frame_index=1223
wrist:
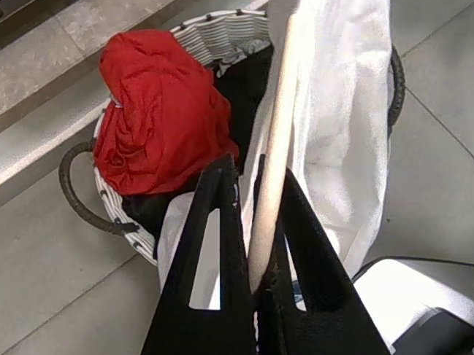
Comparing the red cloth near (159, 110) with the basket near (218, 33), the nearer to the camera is the red cloth.
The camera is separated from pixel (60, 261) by 0.873 m.
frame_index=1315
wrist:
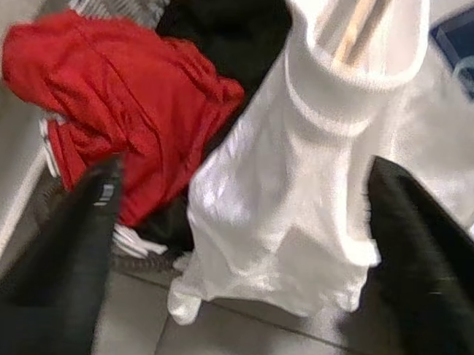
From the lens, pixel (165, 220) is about 0.430 m away.
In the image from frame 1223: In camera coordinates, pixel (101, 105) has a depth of 0.826 m.
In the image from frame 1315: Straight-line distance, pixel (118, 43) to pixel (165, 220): 0.165 m.
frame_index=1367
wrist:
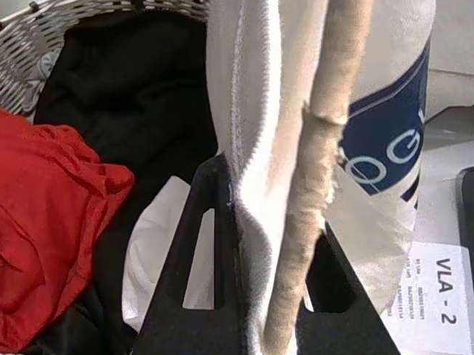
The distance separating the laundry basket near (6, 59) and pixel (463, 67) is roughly 0.768 m.
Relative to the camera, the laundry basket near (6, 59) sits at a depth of 0.461 m.
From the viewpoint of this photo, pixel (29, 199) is 0.338 m away.
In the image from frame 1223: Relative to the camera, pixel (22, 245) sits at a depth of 0.876 m.
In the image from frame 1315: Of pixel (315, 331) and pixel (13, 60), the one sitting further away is pixel (315, 331).
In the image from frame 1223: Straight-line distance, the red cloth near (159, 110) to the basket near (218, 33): 0.174 m.
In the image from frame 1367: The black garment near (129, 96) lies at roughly 0.433 m from the camera.
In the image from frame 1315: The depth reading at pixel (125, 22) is 0.455 m.
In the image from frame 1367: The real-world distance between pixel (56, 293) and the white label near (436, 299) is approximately 0.338 m.
